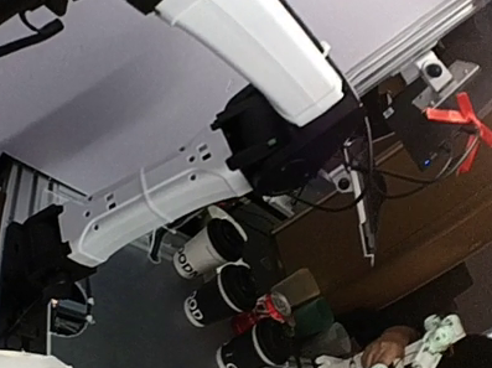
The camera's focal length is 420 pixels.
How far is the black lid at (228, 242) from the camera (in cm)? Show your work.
Physical size: about 8.9 cm
Edge pixels: (212, 219), (240, 258)
Apparent size = sqrt((240 - 212)^2 + (258 - 219)^2) = 48 px
Depth = focal length * physical size / apparent size = 420 * 8.9 / 48 = 77.9 cm
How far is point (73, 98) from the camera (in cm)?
55.7
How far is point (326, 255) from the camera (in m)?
2.82
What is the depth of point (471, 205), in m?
2.16
